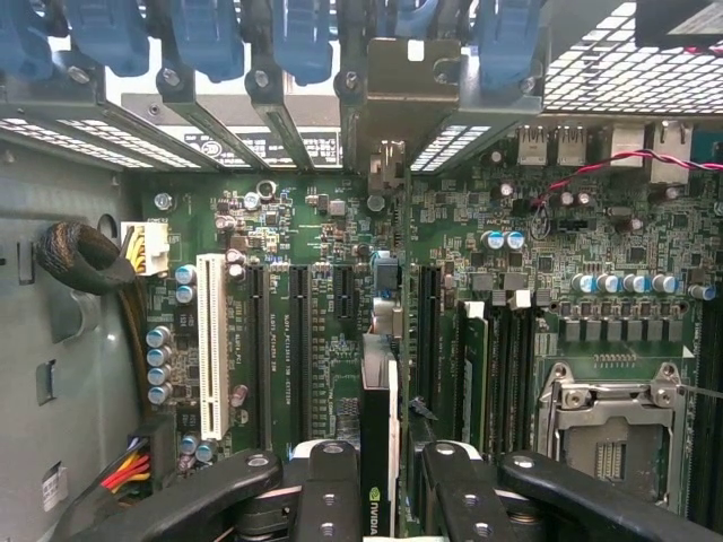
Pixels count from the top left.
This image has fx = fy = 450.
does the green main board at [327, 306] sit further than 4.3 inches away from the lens Yes.
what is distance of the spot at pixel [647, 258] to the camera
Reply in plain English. Close to 8.6 inches.
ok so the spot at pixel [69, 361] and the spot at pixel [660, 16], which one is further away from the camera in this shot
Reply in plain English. the spot at pixel [69, 361]
